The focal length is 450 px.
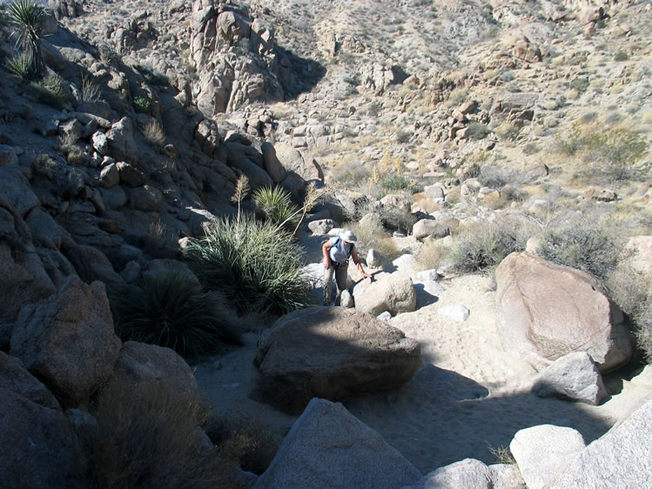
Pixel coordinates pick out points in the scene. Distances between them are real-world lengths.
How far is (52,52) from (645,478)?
46.0 feet

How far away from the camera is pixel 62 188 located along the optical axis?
7672mm

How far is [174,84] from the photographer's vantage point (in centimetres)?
1588

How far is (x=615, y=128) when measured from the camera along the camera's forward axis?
64.8 ft

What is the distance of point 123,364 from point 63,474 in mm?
1170

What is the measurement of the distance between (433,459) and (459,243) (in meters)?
6.04

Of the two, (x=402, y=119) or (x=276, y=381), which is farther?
(x=402, y=119)

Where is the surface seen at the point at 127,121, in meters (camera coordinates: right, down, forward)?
(-4.68, -2.90, 10.50)

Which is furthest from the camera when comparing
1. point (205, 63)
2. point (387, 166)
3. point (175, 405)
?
point (205, 63)

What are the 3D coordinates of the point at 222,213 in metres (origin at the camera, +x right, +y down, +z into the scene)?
(-2.92, -0.87, 12.57)

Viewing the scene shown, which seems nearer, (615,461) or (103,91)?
(615,461)

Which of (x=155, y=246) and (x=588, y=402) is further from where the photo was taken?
(x=155, y=246)

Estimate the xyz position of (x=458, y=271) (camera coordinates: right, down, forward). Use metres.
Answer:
(2.79, 0.58, 9.40)

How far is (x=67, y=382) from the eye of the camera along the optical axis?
9.10 ft

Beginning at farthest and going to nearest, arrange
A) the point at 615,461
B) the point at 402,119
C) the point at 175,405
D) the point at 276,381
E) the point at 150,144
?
the point at 402,119
the point at 150,144
the point at 276,381
the point at 175,405
the point at 615,461

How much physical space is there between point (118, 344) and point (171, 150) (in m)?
9.65

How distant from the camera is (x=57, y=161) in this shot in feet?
26.6

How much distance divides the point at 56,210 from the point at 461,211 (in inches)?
503

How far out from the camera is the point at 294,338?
530cm

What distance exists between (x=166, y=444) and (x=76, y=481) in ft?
1.37

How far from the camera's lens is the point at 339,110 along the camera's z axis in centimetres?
3503

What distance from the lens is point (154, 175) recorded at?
10778 millimetres

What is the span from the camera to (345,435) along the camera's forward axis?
2.93 meters
